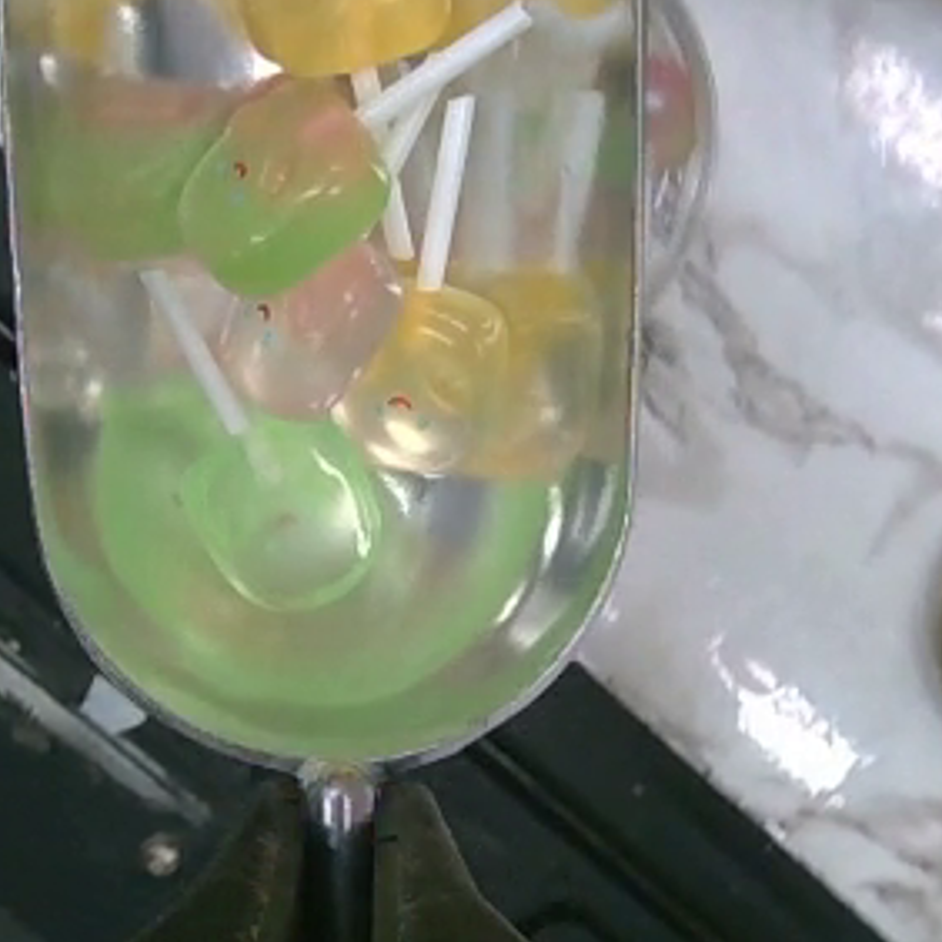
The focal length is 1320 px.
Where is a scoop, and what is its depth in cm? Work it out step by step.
Pixel: (335, 609)
Edges: (75, 624), (586, 624)
Apparent size = 586 - 75 = 511 px
Real size ≈ 5.3 cm
Depth = focal length × real size / apparent size = 1320 × 5.3 / 511 = 13.7 cm
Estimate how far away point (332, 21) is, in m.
0.13
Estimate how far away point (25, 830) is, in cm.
34.7
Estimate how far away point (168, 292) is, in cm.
12.8
